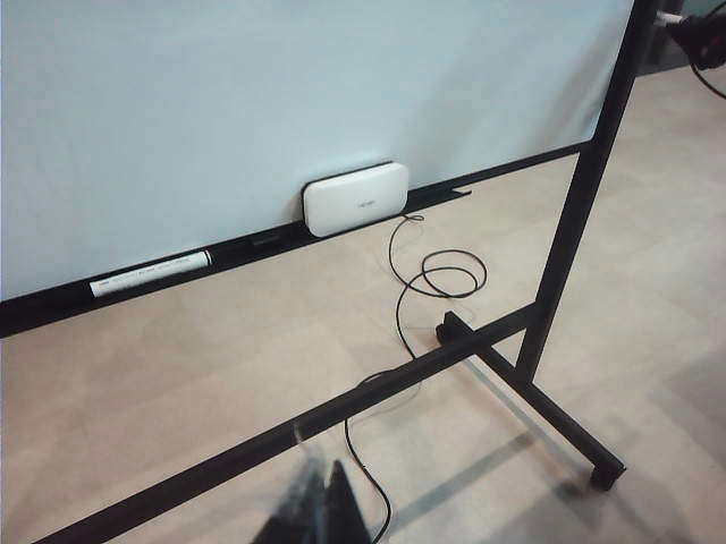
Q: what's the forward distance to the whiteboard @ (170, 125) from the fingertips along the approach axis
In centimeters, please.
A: 39 cm in the pointing direction.
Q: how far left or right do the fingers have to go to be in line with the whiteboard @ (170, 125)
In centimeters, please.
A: Maybe 17 cm to the left.
